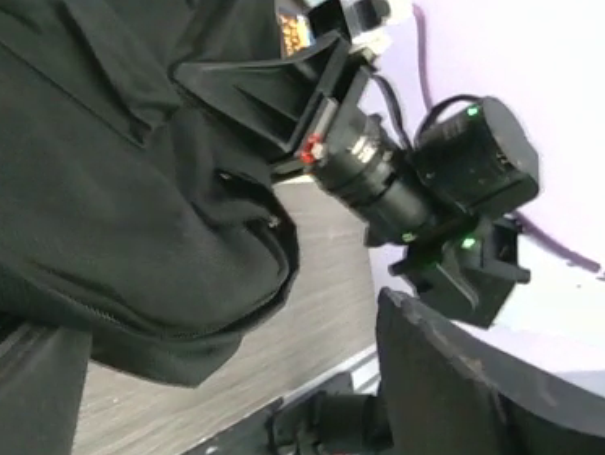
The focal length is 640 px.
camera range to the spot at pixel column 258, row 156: 15.2 in
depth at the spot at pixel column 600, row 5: 32.2 in
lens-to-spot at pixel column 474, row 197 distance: 16.7 in
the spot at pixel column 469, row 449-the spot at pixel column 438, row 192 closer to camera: The spot at pixel column 469, row 449
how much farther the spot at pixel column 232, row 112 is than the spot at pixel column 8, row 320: 10.2 in
